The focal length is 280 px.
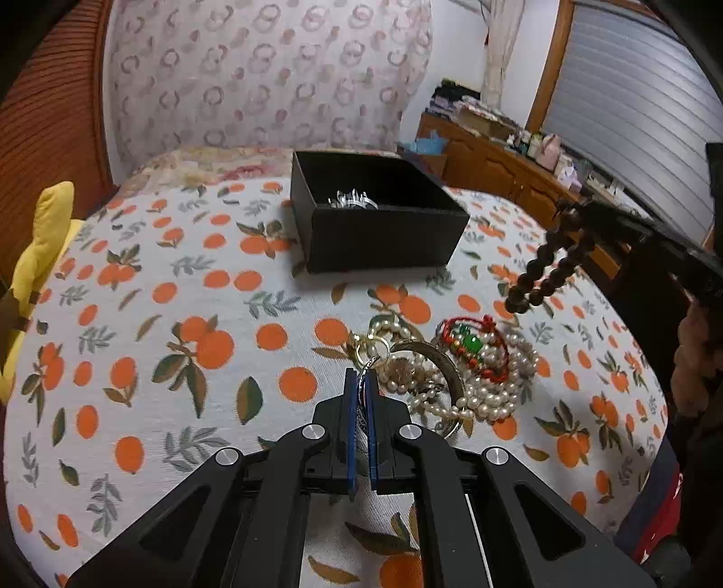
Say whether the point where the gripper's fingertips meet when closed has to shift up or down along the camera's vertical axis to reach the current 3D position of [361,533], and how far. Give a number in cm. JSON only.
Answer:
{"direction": "down", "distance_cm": 7.1}

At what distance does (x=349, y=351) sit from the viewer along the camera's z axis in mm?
168

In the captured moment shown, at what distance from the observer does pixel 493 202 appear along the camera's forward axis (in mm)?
418

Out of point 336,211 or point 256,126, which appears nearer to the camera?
point 336,211

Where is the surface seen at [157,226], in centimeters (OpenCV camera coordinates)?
(-20.3, -8.1, 21.5)

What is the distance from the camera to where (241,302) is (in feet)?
0.577

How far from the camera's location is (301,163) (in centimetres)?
24.7

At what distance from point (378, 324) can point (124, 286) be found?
7.96 inches

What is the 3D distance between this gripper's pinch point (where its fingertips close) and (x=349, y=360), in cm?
3.5

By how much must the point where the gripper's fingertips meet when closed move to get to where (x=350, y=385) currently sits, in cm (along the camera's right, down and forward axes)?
(-0.4, -0.4, -2.2)

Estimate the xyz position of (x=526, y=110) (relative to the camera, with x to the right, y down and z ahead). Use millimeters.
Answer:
(1207, -1438, 1372)

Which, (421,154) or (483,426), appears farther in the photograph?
(421,154)

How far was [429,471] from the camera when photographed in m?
0.062

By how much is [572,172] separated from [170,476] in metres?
1.766

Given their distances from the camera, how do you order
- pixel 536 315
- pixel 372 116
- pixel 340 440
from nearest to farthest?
pixel 340 440 → pixel 536 315 → pixel 372 116

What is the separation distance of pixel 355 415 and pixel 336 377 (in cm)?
6.3

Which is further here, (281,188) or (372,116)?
(372,116)

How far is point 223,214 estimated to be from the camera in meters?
0.243

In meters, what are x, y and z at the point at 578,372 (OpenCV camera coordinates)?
(0.199, 0.059, 0.192)

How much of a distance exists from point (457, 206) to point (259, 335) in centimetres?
18.7

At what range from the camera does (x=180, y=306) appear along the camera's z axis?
0.162 m

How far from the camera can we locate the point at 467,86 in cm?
158.2

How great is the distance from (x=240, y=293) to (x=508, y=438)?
203 mm

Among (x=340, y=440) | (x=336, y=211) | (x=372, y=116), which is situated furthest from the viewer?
(x=372, y=116)

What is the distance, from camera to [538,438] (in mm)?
145

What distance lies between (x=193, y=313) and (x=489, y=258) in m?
0.285

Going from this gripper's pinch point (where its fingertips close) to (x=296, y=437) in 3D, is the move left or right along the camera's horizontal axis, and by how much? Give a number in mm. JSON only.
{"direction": "left", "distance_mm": 20}
